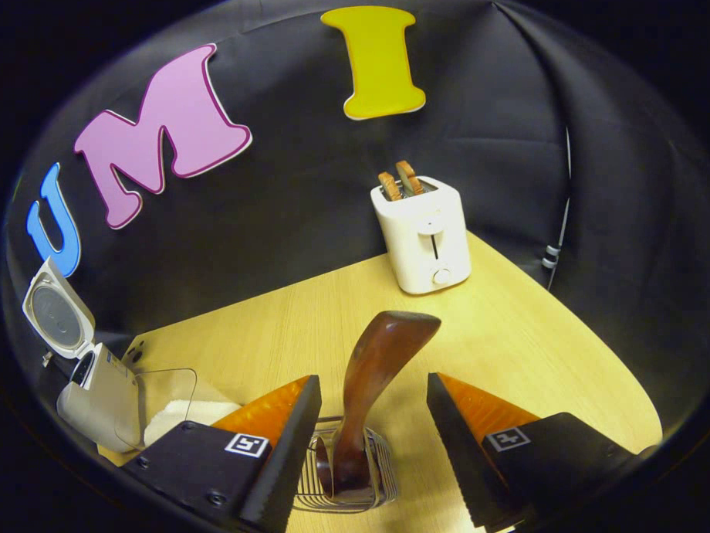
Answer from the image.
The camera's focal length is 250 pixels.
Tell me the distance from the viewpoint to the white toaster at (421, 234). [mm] About 316 mm.
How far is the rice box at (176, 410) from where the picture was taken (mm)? About 241 mm.
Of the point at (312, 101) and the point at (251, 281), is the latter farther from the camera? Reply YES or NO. YES.
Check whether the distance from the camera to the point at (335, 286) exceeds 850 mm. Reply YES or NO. NO.
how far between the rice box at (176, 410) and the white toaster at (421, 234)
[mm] About 473 mm.
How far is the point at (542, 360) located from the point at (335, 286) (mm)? About 396 mm.
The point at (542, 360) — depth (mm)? About 204 mm.
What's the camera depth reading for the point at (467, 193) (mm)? About 473 mm.
